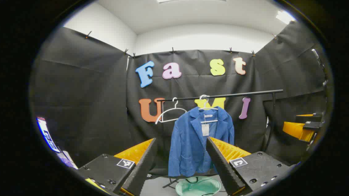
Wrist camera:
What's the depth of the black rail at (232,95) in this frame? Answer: Looking through the camera, the black rail at (232,95) is about 450 millimeters away.
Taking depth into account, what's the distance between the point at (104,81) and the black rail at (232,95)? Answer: The estimated distance from the black rail at (232,95) to the point at (104,81) is 1041 millimeters.
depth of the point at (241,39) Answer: The depth of the point at (241,39) is 1231 millimeters.
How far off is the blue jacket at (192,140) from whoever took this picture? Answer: The blue jacket at (192,140) appears at a camera distance of 519 millimeters.
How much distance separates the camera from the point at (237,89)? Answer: The scene depth at the point at (237,89) is 922 millimeters.
